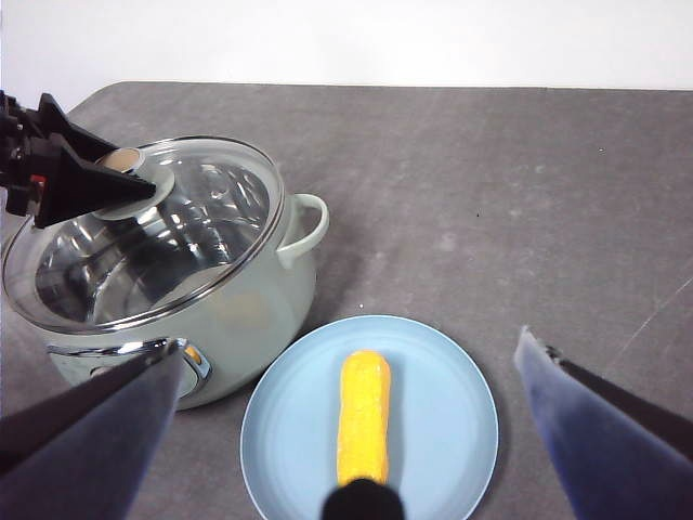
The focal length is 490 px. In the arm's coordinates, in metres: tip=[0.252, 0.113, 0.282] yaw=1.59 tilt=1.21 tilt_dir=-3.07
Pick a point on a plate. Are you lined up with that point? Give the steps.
Plate: at (432, 412)
Where the gripper would land if lowered vertically: below the picture
Gap right in the picture: about 0.032 m
Gap up in the picture: about 0.129 m
Picture right, in the arm's axes = (cos(yaw), sin(yaw)) = (cos(1.59), sin(1.59)) = (-0.019, 1.000)
Picture up, in the arm's axes = (-sin(yaw), cos(yaw)) = (-1.000, -0.019)
Move = gap right * picture right + gap up * picture up = 0.032 * (-0.019, 1.000) + 0.129 * (-1.000, -0.019) = (-0.130, 0.030) m
Target = tip + move = (0.252, 0.113) + (-0.130, 0.030) = (0.122, 0.143) m
Distance to move = sqrt((-0.130)^2 + 0.030^2) = 0.133 m
Lined up (within 0.02 m)? 0.133 >= 0.02, so no
